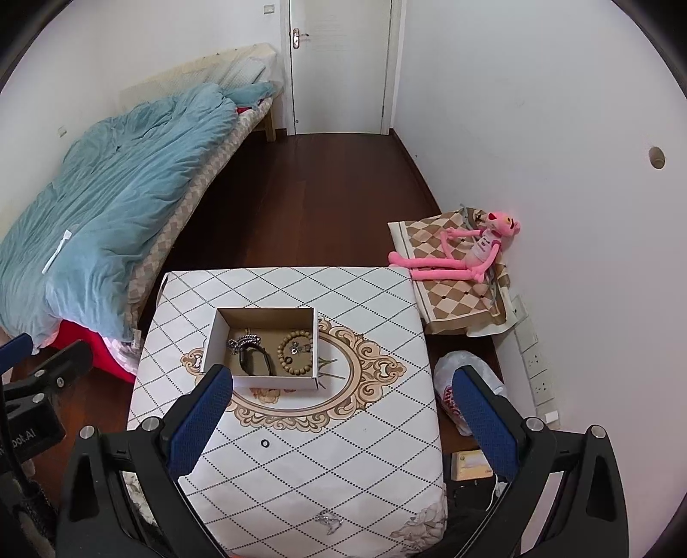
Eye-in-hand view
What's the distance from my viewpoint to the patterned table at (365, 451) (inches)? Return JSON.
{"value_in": 14.3}
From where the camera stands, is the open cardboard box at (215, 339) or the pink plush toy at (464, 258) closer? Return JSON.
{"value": "open cardboard box"}
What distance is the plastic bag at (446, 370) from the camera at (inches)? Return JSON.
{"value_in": 31.5}
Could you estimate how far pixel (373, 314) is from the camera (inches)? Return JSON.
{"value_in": 20.2}
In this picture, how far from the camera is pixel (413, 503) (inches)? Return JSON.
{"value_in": 12.1}
